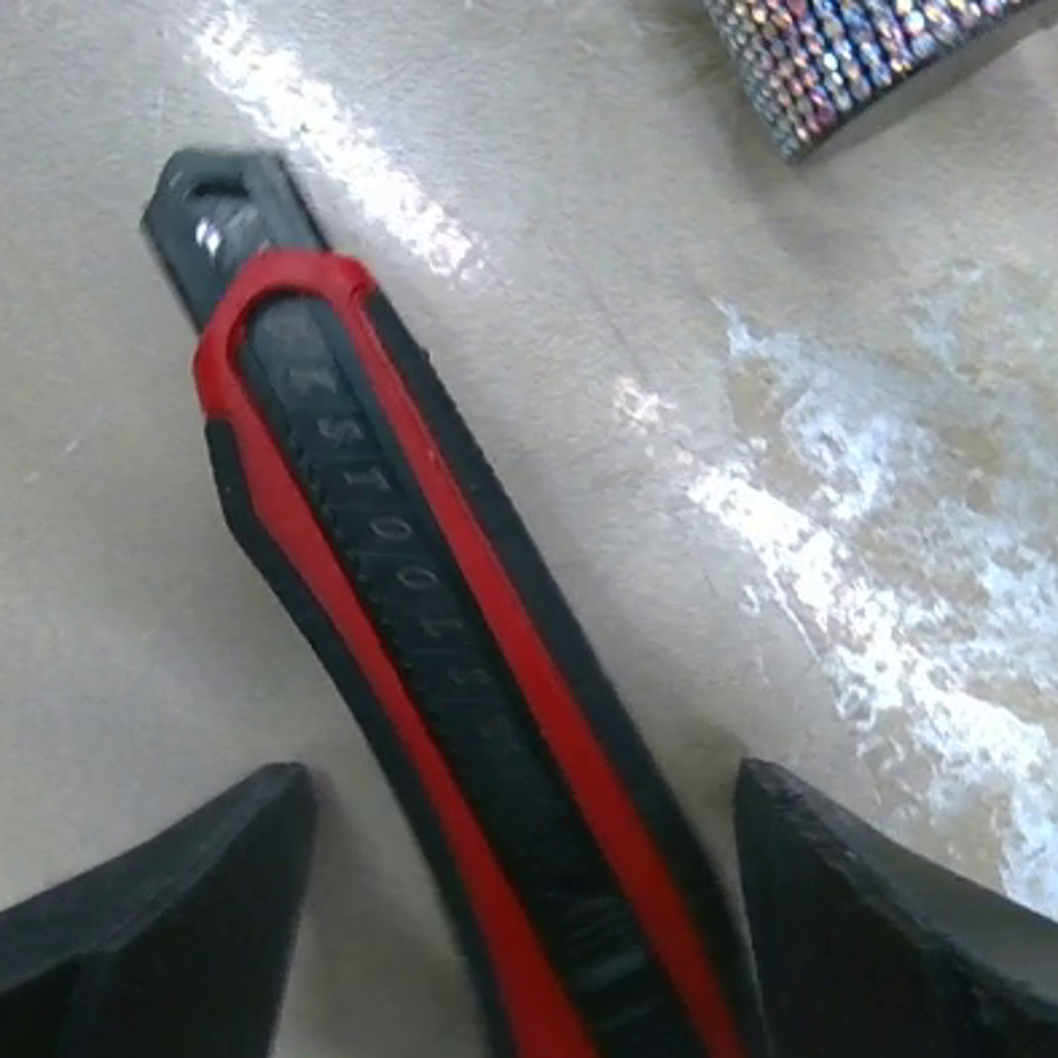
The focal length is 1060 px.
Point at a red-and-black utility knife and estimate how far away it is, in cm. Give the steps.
Location: (586, 900)
Edge pixels: (369, 737), (580, 637)
Size in the image = sqrt((580 - 369)^2 + (737 - 637)^2) = 233 px
Real size: about 3.1 cm
Depth = focal length * real size / size in the image = 1060 * 3.1 / 233 = 14.1 cm
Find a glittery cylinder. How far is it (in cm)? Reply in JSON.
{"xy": [823, 65], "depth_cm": 11.2}
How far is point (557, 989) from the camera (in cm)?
14.1
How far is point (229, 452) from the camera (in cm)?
13.4
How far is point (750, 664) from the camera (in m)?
0.150
